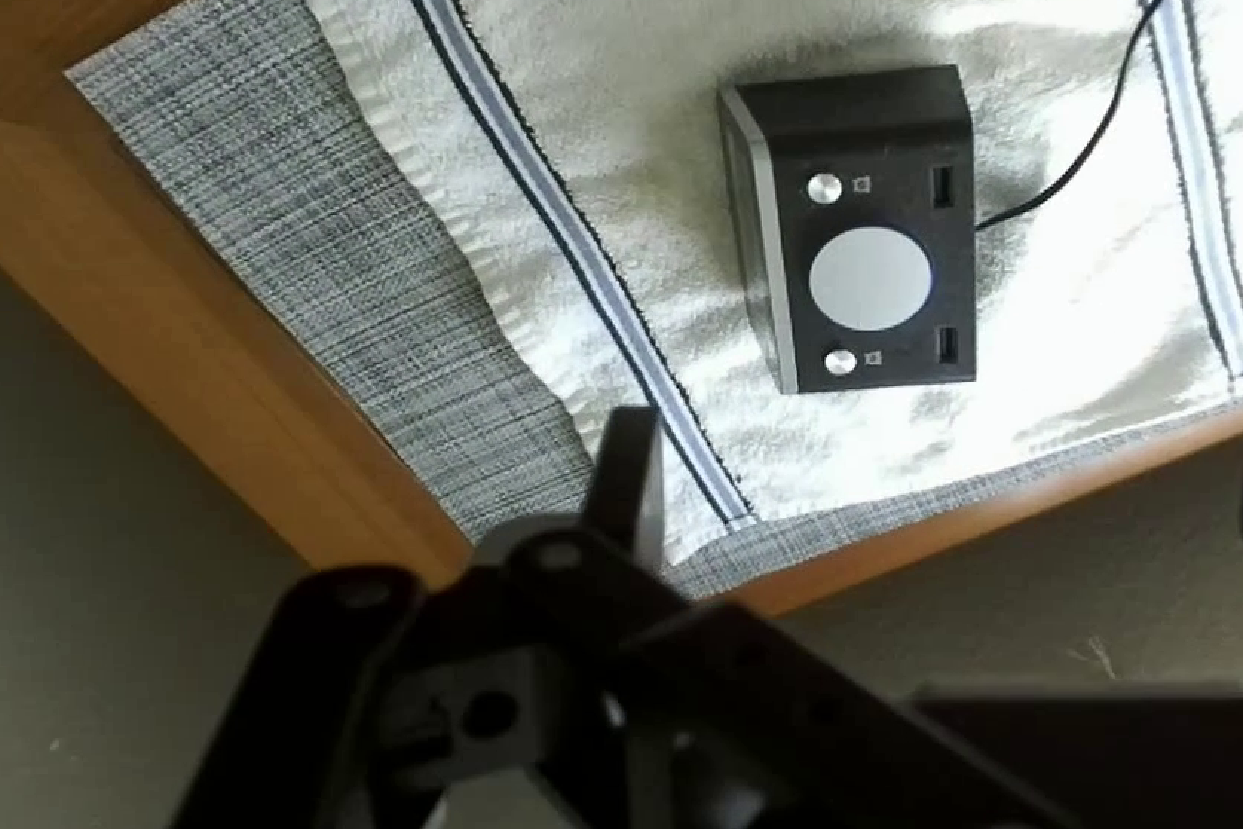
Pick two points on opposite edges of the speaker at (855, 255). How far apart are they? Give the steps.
True size ≈ 10.9 cm
Edge pixels: (841, 75), (866, 386)
Size in the image = sqrt((866 - 841)^2 + (386 - 75)^2) = 312 px
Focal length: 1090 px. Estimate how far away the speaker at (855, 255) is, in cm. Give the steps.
Depth = focal length * true size / size in the image = 1090 * 10.9 / 312 = 38.1 cm
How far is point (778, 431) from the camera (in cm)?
47.1
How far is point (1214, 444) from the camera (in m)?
0.50
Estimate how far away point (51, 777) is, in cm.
64.7
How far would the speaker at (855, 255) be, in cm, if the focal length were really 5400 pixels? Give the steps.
Depth = focal length * true size / size in the image = 5400 * 10.9 / 312 = 188.7 cm
